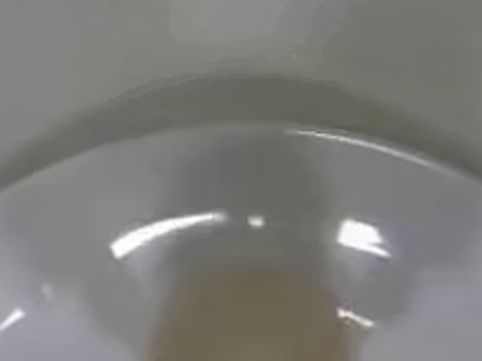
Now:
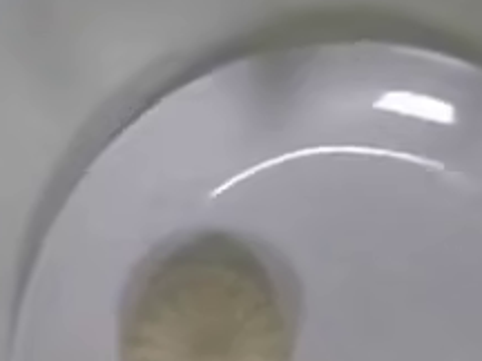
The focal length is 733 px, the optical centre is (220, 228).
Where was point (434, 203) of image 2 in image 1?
[370, 338]
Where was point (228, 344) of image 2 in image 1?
out of view
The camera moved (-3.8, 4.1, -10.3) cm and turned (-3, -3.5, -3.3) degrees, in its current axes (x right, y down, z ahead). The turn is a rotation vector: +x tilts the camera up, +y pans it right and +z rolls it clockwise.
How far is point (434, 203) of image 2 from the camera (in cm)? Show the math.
In image 1: (370, 338)
Lens distortion: small
Without the rotation = (370, 338) rotated by (3, 3.5, 3.3) degrees = (411, 310)
Disparity in y = 310 - 203 = 107 px
Pixels from centre = 310 - 228 = 82 px
Depth = (focal length * move down - pixels from centre * move ahead) / disparity = (733 * 4.1 - 82 * (-10.3)) / 107 = (3005.3 - (-844.6)) / 107 = 3849.9 / 107 = 36.0 cm
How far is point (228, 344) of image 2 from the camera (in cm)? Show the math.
In image 1: out of view, so can't triangulate
Depth: about 35.7 cm
